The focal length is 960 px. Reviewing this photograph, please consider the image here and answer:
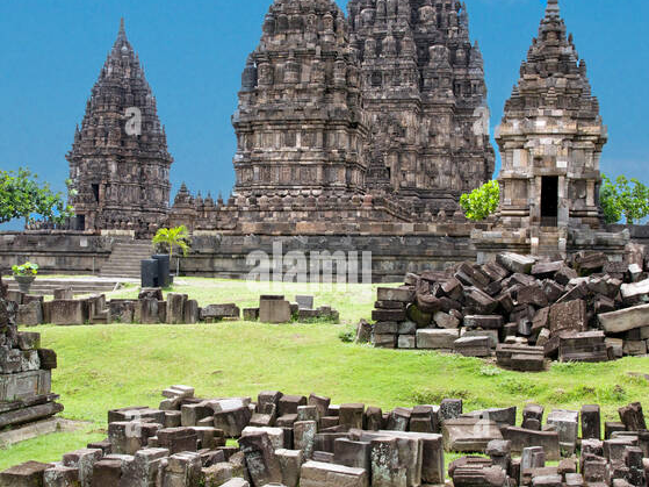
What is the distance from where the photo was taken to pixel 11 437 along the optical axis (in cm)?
1038

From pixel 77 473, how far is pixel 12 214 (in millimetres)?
43067

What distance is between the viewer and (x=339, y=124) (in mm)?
40912

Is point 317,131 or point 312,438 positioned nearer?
point 312,438

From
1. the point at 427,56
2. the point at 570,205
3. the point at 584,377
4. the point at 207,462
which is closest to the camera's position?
the point at 207,462

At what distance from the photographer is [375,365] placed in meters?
14.1

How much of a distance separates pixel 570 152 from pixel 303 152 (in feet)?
54.8

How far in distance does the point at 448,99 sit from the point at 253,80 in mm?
11523

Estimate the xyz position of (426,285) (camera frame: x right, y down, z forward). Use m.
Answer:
(1.75, 0.73, 16.51)

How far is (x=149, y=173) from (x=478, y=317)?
4821 cm

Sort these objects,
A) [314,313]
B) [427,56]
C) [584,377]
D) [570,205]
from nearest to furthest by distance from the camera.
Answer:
[584,377]
[314,313]
[570,205]
[427,56]

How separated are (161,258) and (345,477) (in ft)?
53.4

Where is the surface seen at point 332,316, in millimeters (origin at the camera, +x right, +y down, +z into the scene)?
(161, 1469, 19153)

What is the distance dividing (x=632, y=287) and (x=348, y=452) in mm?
8348

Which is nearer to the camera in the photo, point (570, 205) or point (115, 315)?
point (115, 315)

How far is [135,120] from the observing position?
60742mm

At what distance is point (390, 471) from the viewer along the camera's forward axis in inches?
334

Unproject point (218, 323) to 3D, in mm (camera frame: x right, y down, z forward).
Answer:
(-2017, 1536, 18280)

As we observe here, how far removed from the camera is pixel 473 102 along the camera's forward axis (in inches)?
2204

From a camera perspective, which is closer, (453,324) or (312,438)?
(312,438)

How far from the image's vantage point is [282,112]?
4102 cm

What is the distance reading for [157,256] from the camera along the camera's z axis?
2486 cm

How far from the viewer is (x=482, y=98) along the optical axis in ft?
185
